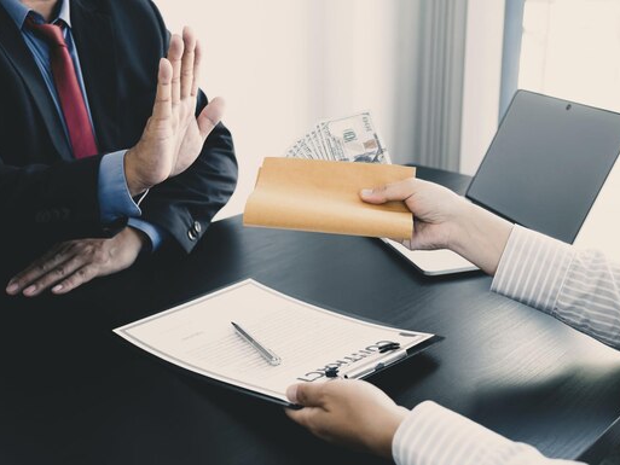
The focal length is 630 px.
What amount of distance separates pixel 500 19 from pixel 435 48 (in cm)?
39

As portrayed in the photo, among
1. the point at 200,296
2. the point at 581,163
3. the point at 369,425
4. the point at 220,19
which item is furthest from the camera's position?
the point at 220,19

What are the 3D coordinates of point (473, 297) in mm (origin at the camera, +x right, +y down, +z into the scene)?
(270, 108, 1034)

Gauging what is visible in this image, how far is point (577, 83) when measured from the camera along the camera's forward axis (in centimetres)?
205

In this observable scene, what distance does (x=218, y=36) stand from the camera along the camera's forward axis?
243 cm

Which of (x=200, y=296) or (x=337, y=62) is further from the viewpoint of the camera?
(x=337, y=62)

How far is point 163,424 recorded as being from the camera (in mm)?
747

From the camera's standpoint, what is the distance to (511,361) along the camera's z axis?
33.6 inches

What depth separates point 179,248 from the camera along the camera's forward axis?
1244mm

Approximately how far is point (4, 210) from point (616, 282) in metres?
1.05

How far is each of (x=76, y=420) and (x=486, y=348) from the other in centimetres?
54

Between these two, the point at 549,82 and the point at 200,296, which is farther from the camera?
the point at 549,82

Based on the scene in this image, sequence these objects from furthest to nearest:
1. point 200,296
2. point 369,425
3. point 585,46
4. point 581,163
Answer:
point 585,46, point 581,163, point 200,296, point 369,425

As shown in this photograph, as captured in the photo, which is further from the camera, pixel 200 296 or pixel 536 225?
pixel 536 225

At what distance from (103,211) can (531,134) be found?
0.92m

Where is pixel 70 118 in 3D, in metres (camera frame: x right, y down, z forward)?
(-0.51, -0.24, 1.38)

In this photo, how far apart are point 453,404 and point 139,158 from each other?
2.26ft

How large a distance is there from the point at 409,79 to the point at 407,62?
74 millimetres

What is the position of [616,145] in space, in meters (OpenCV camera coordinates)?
(0.60, -0.17, 1.20)

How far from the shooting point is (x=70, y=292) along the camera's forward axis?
3.62 feet

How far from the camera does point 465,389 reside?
0.80m

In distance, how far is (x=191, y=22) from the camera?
2355mm

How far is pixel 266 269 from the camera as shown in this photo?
1152 millimetres
